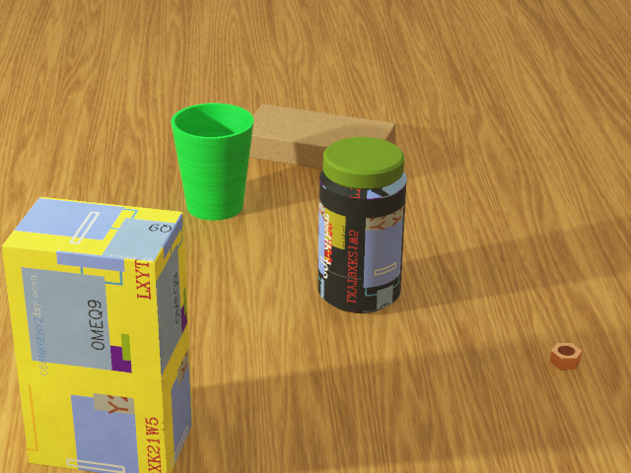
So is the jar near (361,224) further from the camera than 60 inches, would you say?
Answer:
no
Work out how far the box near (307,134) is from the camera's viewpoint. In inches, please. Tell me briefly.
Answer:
The depth is 48.5 inches.
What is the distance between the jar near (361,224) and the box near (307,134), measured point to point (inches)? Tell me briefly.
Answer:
Best guess: 10.8 inches.
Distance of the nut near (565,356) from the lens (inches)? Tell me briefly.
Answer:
I'd say 37.7 inches.
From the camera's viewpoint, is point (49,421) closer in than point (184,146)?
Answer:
yes
